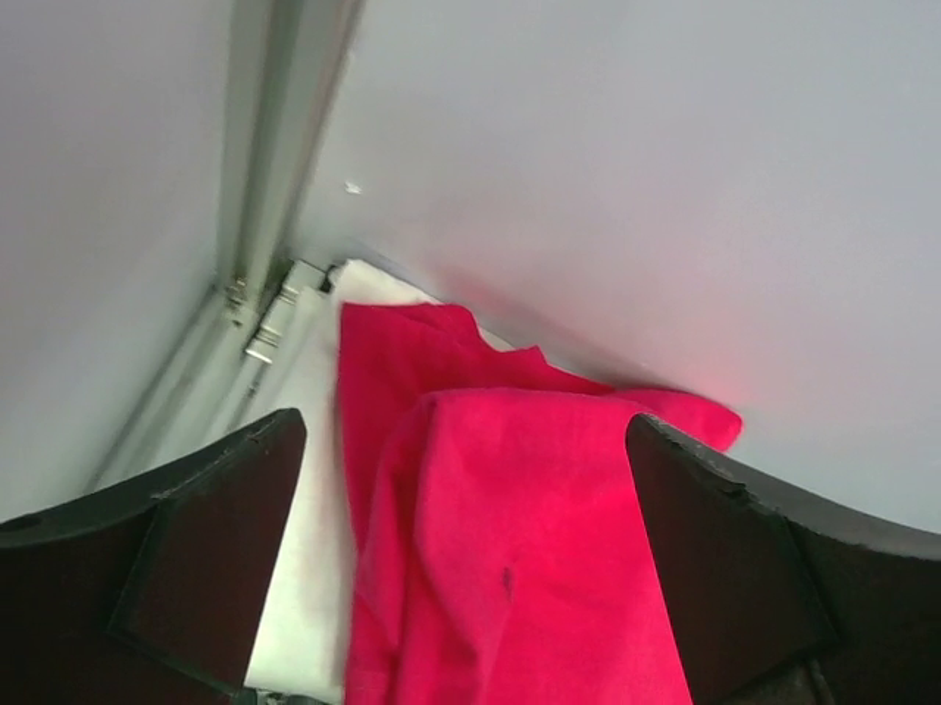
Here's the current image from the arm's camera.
From the tips of the fingers, how far is it to the red cloth at pixel [507, 588]? Use cm. No need to be exact.
Answer: 16 cm
